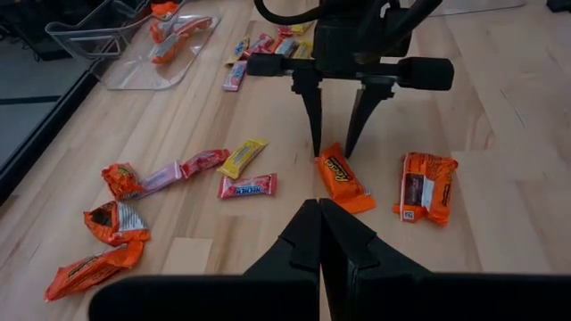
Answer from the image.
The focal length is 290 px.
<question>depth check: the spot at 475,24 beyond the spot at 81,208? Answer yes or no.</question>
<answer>yes</answer>
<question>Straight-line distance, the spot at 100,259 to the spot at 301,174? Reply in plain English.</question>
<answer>About 20.7 centimetres.</answer>
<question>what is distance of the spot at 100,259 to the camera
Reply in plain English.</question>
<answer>I'd estimate 26.3 centimetres.</answer>
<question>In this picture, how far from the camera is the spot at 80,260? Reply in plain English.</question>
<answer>Somewhere near 27.4 centimetres.</answer>
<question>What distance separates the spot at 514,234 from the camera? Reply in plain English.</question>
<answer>23.4 centimetres from the camera.</answer>
